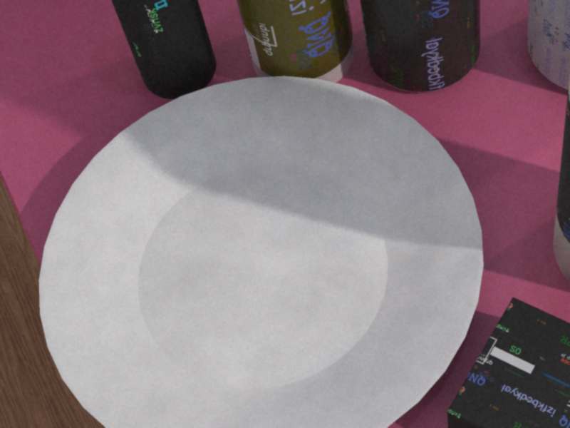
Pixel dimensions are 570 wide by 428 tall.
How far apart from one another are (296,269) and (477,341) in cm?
11.5

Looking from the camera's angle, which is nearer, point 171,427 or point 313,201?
point 171,427

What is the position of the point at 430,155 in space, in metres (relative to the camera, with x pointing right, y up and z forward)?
(0.088, 0.035, 0.727)

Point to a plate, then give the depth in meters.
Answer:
(262, 262), 0.724 meters

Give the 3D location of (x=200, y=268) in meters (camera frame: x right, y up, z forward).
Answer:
(-0.051, -0.033, 0.728)

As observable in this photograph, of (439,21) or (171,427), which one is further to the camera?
(439,21)

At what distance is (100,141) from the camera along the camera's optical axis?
79.3cm

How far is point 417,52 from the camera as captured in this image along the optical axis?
0.737 metres

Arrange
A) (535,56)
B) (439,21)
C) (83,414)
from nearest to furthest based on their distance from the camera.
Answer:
1. (439,21)
2. (535,56)
3. (83,414)

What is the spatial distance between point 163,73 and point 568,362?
12.53 inches

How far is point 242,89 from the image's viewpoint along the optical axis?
2.534 feet

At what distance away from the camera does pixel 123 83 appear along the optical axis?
2.677ft

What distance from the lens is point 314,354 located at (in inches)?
27.09

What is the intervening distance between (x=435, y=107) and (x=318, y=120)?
3.02 inches

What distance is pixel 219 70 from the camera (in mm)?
810

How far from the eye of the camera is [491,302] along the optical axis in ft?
2.277

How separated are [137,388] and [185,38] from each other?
0.223 meters

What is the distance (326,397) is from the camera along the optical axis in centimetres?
66.8
